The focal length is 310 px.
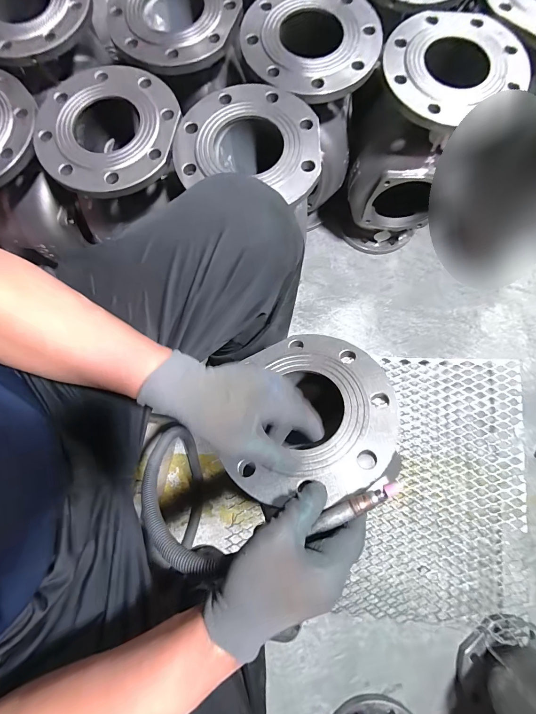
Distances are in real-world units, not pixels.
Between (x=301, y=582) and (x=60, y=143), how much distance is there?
61.7cm

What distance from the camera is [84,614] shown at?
1.023 feet

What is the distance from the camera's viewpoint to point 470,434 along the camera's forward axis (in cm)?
67.0

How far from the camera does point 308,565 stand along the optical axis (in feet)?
0.822

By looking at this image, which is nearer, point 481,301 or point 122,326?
point 122,326

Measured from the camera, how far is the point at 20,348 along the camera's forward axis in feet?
0.885

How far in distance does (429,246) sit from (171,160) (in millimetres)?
642

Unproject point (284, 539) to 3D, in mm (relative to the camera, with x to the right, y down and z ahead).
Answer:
(15, 156, 261)

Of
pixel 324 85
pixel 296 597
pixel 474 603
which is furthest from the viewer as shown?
pixel 474 603

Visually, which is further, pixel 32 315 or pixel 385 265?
pixel 385 265

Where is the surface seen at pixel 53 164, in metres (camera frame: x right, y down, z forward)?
(-0.309, -0.279, 0.447)

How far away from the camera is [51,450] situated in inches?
11.64

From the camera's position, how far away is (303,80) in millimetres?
452

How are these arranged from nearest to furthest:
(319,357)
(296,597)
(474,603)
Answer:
(296,597)
(319,357)
(474,603)

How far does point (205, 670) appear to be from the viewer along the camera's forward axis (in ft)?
0.735

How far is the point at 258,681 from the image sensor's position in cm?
42.7

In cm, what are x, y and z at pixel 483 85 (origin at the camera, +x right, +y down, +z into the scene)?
(30.9, -38.8, 43.6)

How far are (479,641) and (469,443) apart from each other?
0.398 metres

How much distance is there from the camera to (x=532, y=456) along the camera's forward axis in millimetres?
695

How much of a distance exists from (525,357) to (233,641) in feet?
2.774

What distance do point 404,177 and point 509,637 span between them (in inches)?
35.66

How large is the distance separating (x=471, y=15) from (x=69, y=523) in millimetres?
869

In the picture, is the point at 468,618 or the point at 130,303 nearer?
the point at 130,303
